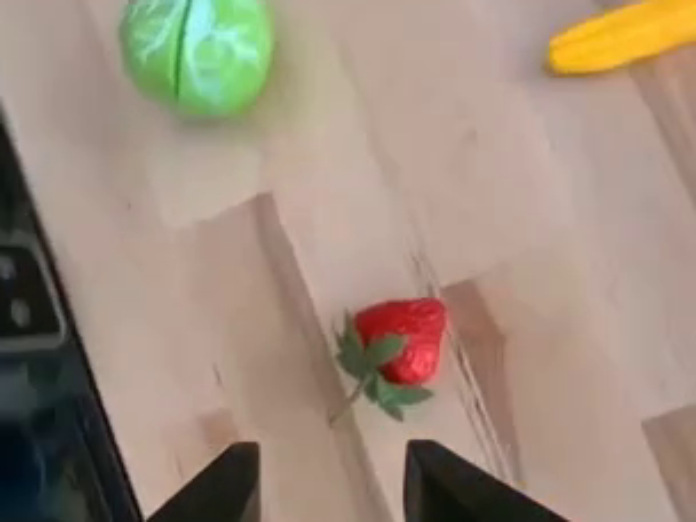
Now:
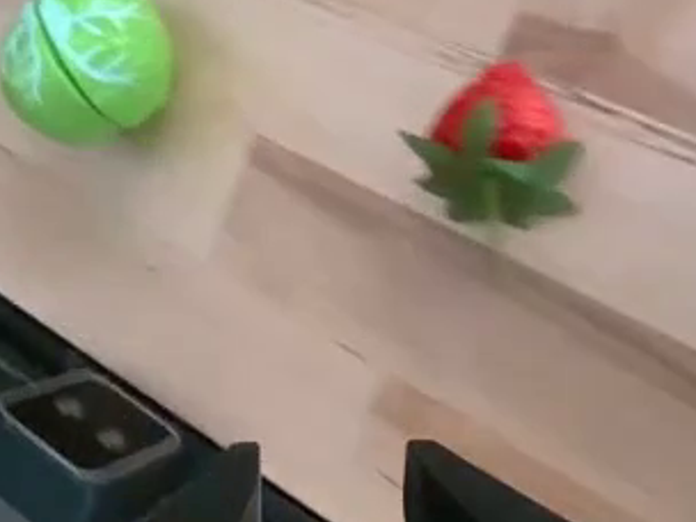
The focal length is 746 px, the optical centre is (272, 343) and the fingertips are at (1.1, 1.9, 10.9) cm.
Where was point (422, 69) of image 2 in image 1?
[396, 258]
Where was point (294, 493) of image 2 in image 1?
[112, 425]
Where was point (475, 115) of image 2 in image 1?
[391, 336]
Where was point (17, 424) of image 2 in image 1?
out of view
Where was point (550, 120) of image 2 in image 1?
[426, 371]
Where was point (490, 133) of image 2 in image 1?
[389, 354]
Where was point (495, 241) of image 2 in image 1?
[350, 395]
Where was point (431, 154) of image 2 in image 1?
[350, 334]
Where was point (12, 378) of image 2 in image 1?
out of view
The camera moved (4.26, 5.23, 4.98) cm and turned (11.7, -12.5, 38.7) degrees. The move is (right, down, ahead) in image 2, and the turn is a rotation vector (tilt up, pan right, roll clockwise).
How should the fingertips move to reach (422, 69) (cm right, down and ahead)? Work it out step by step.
Same point in image 1: (396, 258)
Lens distortion: small
With the camera's turn undone = (396, 258) rotated by (-11.7, 12.5, -38.7) degrees = (522, 283)
Parallax in y = 283 - 69 = 214 px
Pixels from centre = 283 - 343 = -60 px
Depth = (focal length × move down - pixels from centre × move ahead) / parallax = (746 × 5.23 - (-60) × 4.98) / 214 = (3901.58 - (-298.8)) / 214 = 4200.38 / 214 = 19.6 cm
Right of the camera = (x - centre x) × depth / focal length = (422 - 272) × 19.6 / 746 = 3.9 cm
Down from the camera = (y - centre y) × depth / focal length = (69 - 343) × 19.6 / 746 = -7.2 cm
Offset = (right, down, depth) - fingertips = (3.9, -7.2, 19.6) - (1.1, 1.9, 10.9) = (2.8, -9.1, 8.7) cm
Between the fingers? no
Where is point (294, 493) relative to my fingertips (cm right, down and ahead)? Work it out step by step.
Same point in image 1: (112, 425)
Lens distortion: small
With the camera's turn undone = (112, 425) rotated by (-11.7, 12.5, -38.7) degrees = (402, 605)
Parallax in y = 605 - 493 = 112 px
Pixels from centre = 605 - 343 = 262 px
Depth = (focal length × move down - pixels from centre × move ahead) / parallax = (746 × 5.23 - 262 × 4.98) / 112 = (3901.58 - 1304.76) / 112 = 2596.82 / 112 = 23.2 cm
Right of the camera = (x - centre x) × depth / focal length = (294 - 272) × 23.2 / 746 = 0.7 cm
Down from the camera = (y - centre y) × depth / focal length = (493 - 343) × 23.2 / 746 = 4.7 cm
Offset = (right, down, depth) - fingertips = (0.7, 4.7, 23.2) - (1.1, 1.9, 10.9) = (-0.4, 2.8, 12.3) cm
Between the fingers? no
